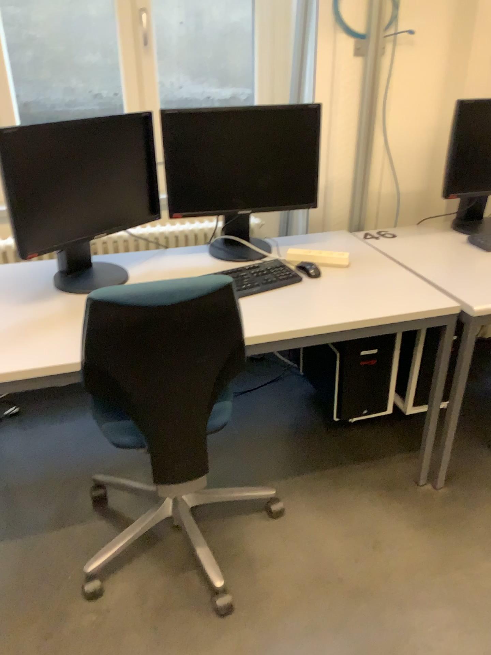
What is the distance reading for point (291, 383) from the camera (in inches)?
103

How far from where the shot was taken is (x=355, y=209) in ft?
7.71

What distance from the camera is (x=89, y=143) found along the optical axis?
64.6 inches

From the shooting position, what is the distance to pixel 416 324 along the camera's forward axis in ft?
5.55

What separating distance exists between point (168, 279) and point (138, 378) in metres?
0.26

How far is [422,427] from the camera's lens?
7.41 ft

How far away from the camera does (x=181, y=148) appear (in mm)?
1847

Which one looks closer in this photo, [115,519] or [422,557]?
[422,557]

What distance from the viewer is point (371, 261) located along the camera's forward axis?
6.58 ft

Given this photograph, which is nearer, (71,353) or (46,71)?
(71,353)

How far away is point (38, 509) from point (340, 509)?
105 centimetres

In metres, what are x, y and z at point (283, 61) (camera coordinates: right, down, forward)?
(0.19, -1.22, 2.55)

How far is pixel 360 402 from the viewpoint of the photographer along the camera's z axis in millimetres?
2027

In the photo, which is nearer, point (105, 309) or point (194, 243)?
point (105, 309)

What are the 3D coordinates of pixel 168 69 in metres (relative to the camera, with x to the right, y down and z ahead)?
(-0.59, -1.96, 4.23)

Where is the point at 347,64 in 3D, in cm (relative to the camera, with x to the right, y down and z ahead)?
(40, -100, 211)

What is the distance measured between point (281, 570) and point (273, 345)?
2.34 feet

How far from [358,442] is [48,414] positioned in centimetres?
134

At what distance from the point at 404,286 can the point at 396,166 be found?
2.70 ft

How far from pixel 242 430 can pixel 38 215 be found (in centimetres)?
119

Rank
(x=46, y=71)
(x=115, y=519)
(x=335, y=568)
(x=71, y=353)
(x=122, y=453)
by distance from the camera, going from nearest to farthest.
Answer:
(x=71, y=353)
(x=335, y=568)
(x=115, y=519)
(x=122, y=453)
(x=46, y=71)

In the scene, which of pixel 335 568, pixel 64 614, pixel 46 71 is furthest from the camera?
pixel 46 71

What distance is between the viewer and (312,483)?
6.54ft
